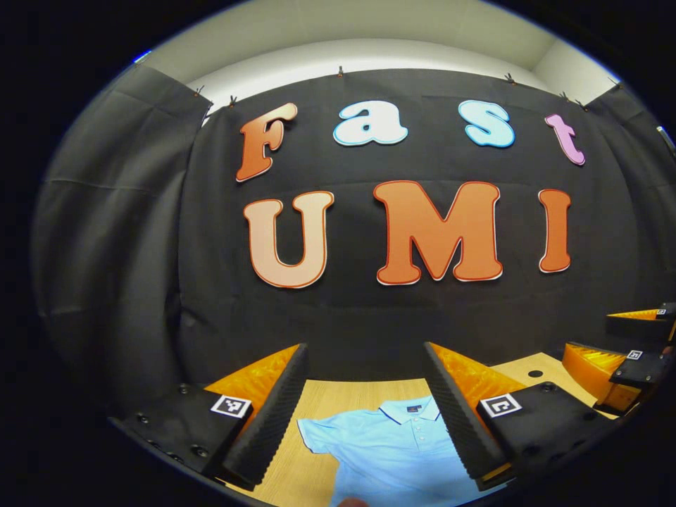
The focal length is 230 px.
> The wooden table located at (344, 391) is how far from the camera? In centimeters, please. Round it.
59 centimeters.
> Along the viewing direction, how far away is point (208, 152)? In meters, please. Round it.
0.82 meters.
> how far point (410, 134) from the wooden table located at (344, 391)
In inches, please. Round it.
38 inches.
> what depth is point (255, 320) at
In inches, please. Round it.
28 inches.
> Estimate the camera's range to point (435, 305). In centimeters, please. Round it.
59 centimeters.
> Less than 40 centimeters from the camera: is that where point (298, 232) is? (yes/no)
No.
